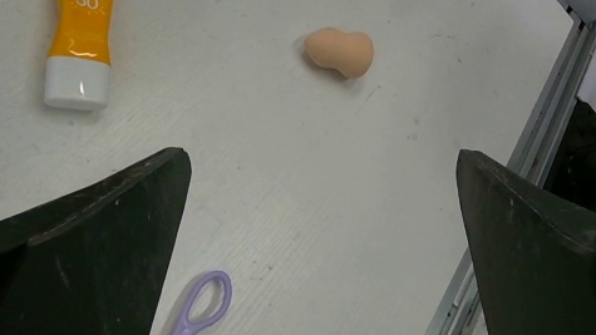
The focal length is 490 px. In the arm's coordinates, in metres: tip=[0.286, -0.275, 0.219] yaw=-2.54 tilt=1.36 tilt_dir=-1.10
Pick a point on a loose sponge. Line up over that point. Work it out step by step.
Loose sponge: at (339, 52)
Going straight down, the gripper lands at: (163, 249)
Error right in the picture ~ 0.106 m
Error up in the picture ~ 0.159 m
Picture right, in the arm's axes = (cos(yaw), sin(yaw)) = (cos(-2.54), sin(-2.54)) = (-0.824, -0.566)
Picture up, in the arm's axes = (-sin(yaw), cos(yaw)) = (0.566, -0.824)
Move = error right * picture right + error up * picture up = 0.106 * (-0.824, -0.566) + 0.159 * (0.566, -0.824) = (0.003, -0.191) m
Goal = tip + move = (0.286, -0.275) + (0.003, -0.191) = (0.289, -0.466) m
Distance to move = sqrt(0.003**2 + (-0.191)**2) = 0.191 m
Lined up already (within 0.02 m)? 0.191 >= 0.02, so no
